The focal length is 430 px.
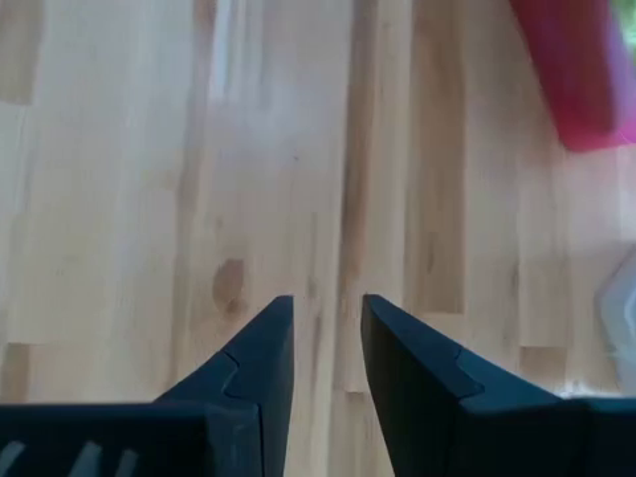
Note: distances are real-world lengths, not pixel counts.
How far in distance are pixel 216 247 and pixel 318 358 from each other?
0.089 meters

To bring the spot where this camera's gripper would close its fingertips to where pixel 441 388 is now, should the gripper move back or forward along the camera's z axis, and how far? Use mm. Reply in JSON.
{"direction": "back", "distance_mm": 46}

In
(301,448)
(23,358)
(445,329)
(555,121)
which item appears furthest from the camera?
(555,121)

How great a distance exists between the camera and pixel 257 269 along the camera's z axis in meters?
0.250

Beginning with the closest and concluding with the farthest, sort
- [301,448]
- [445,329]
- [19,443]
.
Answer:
[19,443] < [301,448] < [445,329]

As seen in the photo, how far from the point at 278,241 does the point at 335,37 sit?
0.142m

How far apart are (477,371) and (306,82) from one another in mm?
241

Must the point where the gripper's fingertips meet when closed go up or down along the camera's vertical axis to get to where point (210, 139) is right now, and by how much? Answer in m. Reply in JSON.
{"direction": "up", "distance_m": 0.077}

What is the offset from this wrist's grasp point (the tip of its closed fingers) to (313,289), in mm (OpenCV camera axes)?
(-6, 12, 150)

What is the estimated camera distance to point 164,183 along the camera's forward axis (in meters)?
0.240

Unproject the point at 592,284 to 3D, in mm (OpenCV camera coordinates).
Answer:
(199, 33, 324)

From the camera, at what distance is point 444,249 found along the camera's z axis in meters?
0.290

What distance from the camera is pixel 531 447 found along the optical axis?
0.147 feet

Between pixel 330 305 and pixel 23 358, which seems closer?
pixel 23 358

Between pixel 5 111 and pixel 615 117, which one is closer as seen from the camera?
pixel 5 111

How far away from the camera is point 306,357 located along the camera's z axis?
253 mm

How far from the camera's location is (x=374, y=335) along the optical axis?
3.73 inches

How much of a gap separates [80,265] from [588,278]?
0.339 m

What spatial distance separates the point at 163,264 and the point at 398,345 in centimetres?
18.5

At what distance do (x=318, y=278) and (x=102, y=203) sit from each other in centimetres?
13.1

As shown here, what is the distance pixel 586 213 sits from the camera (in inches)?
13.00

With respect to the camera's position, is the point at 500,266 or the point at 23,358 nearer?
the point at 23,358

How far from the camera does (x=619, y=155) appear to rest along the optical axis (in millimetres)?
347

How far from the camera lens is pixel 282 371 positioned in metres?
0.076

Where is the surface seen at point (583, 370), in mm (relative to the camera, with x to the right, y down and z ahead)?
(186, 92, 312)

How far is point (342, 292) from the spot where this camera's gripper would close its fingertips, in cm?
15.6

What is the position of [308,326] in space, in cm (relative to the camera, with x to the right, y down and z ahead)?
(-0.6, 5.2, 25.5)
